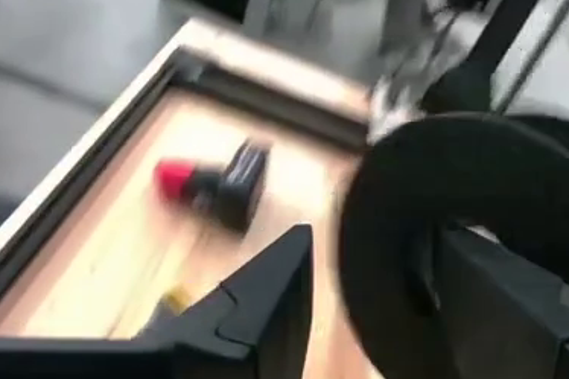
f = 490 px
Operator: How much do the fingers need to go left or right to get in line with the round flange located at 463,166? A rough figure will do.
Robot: For the round flange located at 463,166: 2 centimetres right.
